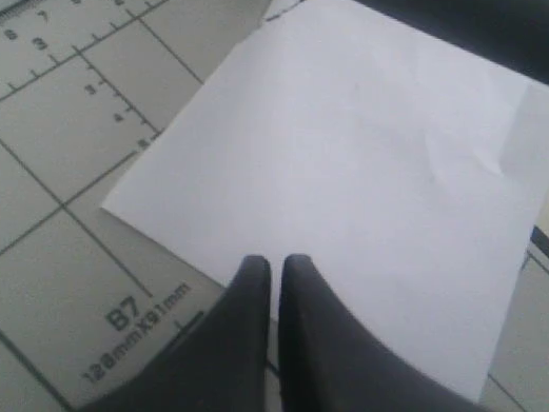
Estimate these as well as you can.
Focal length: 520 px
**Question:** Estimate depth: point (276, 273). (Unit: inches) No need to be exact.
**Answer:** 4

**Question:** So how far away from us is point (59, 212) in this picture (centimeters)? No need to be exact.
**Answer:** 12

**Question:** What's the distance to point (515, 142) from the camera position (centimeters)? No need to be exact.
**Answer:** 17

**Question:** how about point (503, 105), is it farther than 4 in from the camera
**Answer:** Yes.

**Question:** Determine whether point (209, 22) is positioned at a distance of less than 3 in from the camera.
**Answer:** No.

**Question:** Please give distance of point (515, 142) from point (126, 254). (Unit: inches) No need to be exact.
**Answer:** 5

